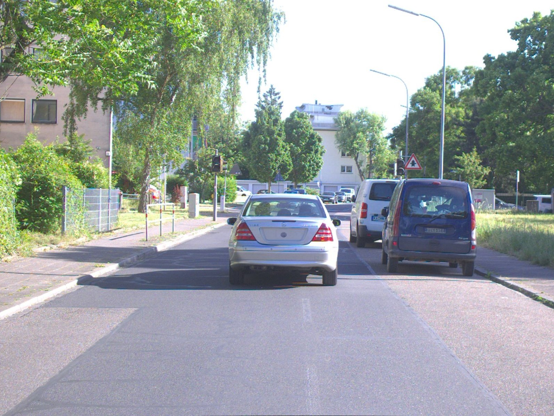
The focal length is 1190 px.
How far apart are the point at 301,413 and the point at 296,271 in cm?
1000

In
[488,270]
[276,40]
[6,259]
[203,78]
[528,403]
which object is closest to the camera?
[528,403]

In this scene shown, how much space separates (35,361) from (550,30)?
6225 cm

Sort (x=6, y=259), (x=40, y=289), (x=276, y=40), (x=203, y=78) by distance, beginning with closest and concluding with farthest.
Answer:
(x=40, y=289) < (x=6, y=259) < (x=203, y=78) < (x=276, y=40)

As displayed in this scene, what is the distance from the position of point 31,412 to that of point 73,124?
58.1 m

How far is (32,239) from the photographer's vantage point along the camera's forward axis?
2378 cm

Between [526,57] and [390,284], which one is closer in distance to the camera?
[390,284]

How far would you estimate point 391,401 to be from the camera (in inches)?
338

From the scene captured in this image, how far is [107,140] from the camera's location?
6521 cm

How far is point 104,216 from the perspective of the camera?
3249cm

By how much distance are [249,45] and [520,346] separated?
38.0 metres

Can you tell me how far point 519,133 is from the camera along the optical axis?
67.1m

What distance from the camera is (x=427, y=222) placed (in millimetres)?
21499

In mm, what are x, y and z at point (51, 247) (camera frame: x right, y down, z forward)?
(-4870, 834, 25660)

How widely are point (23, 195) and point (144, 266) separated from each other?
113 inches

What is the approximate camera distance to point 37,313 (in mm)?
14323

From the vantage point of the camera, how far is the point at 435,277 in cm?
2094

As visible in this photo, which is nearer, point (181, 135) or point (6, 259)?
point (6, 259)

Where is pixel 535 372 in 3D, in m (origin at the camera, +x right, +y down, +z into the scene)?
(2.22, 1.41, 10.18)

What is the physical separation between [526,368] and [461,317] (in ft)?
13.3

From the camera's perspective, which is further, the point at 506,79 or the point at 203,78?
the point at 506,79

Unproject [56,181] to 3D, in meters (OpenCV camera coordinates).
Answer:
(-5.30, -0.64, 28.56)

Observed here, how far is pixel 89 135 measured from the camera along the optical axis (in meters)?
59.9
